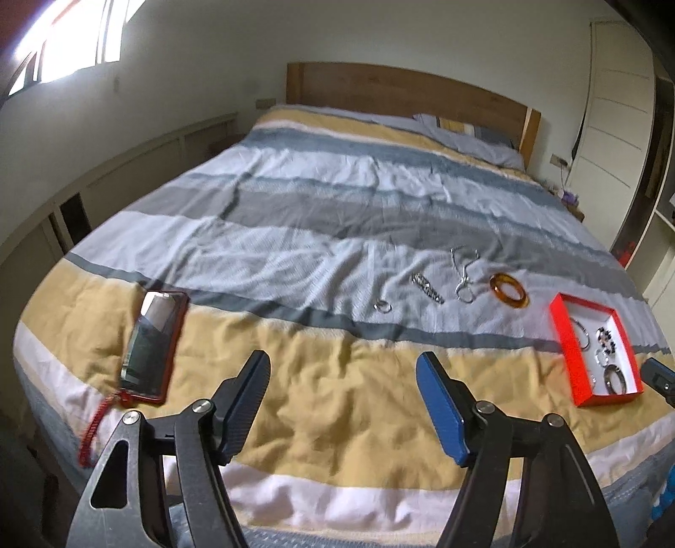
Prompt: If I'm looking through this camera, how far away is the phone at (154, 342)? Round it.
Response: About 10 inches.

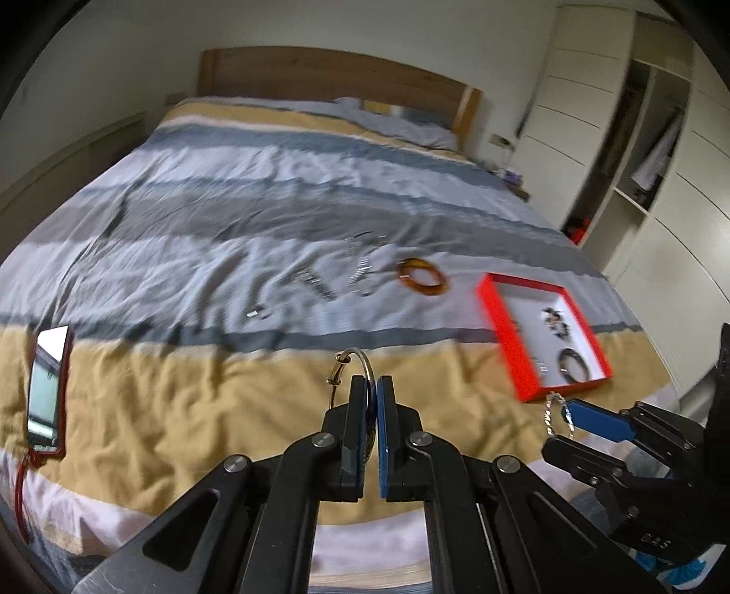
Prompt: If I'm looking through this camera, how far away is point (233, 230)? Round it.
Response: About 16 inches.

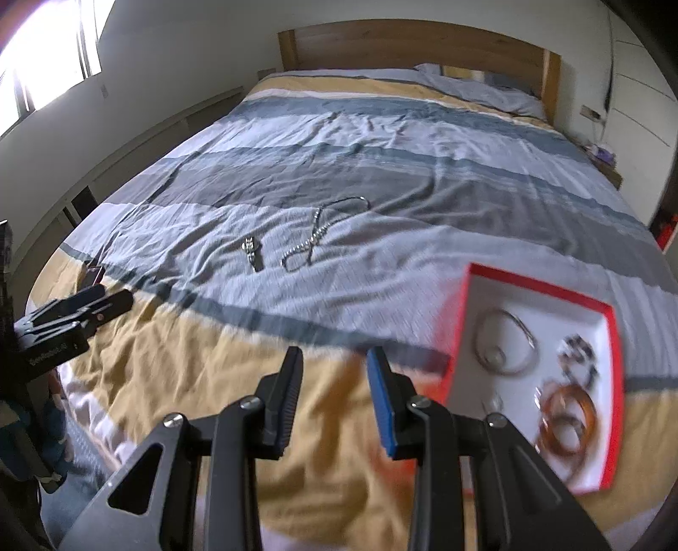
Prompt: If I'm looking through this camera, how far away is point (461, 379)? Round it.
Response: About 8 inches.

